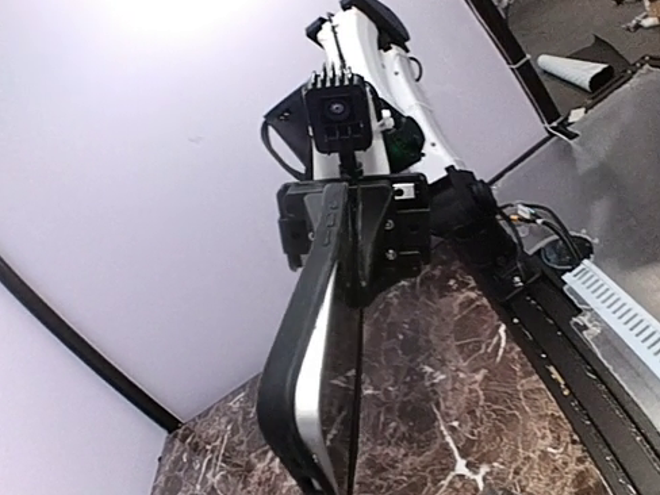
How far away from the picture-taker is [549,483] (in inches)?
12.91

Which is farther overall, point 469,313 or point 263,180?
point 263,180

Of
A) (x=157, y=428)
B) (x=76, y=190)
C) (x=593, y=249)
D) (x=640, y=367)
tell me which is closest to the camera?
(x=640, y=367)

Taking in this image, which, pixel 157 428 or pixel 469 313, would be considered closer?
pixel 469 313

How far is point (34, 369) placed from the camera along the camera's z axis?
76.0 cm

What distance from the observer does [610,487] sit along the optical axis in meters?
0.286

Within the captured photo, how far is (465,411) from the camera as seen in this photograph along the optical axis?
1.504ft

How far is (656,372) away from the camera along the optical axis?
1.075ft

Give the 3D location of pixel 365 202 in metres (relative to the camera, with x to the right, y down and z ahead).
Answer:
(0.021, -0.027, 0.273)

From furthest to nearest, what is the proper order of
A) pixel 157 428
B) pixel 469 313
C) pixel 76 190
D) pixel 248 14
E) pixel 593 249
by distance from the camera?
1. pixel 157 428
2. pixel 76 190
3. pixel 248 14
4. pixel 469 313
5. pixel 593 249

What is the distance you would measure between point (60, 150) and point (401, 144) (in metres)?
0.655

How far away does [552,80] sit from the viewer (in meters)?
2.962

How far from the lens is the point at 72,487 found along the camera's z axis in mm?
659

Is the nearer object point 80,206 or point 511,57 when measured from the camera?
point 511,57

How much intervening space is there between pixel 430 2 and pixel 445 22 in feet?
0.137

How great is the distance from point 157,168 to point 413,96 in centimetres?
45.8

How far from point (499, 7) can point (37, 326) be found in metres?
1.067

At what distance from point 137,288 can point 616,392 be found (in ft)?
2.685

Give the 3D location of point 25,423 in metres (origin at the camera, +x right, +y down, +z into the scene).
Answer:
(-0.547, 0.307, 0.663)

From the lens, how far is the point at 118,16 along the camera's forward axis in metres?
0.656

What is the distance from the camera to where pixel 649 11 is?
2.437m

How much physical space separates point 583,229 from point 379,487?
40.3 centimetres

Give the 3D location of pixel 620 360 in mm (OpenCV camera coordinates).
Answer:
(271, 102, 366)
